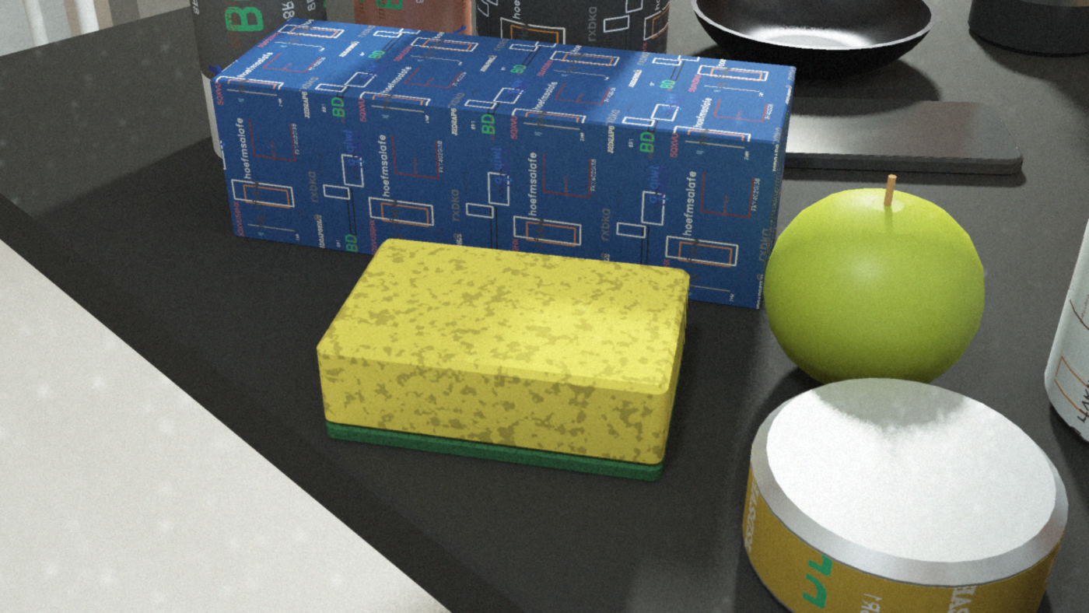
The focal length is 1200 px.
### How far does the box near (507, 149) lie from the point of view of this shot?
0.448 m.

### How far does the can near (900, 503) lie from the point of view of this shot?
0.316 m.

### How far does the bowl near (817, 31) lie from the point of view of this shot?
0.699 m.

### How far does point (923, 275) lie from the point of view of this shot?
0.372 m.

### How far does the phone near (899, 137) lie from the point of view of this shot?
0.569 m.

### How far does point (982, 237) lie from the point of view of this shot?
0.505 m.

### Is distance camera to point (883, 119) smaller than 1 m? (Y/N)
Y.

